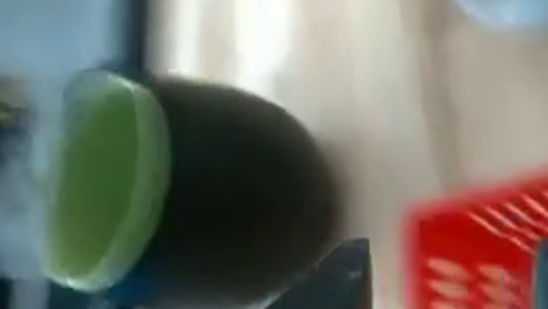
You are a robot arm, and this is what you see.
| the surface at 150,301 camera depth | 27.8cm |
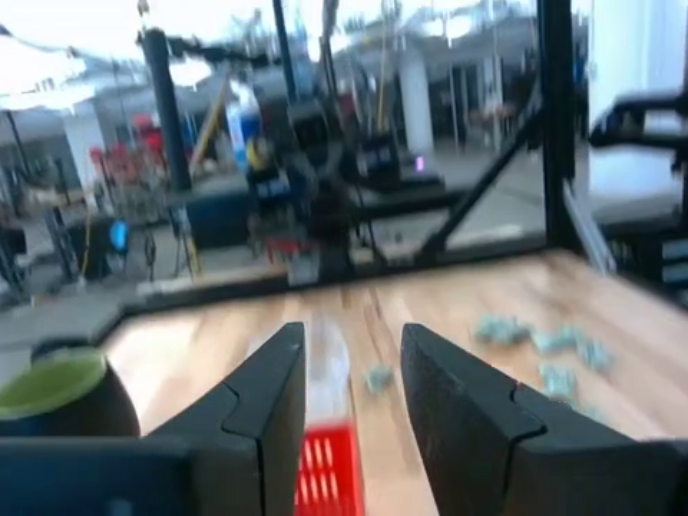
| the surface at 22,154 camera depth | 307.1cm |
